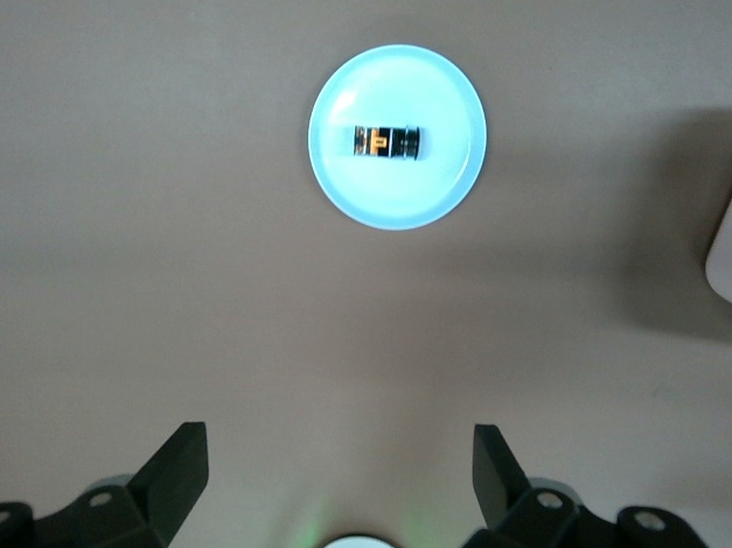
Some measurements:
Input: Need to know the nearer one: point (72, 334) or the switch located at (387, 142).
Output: the switch located at (387, 142)
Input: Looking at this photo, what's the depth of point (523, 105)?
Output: 47.3 cm
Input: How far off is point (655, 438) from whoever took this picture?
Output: 59.6 cm
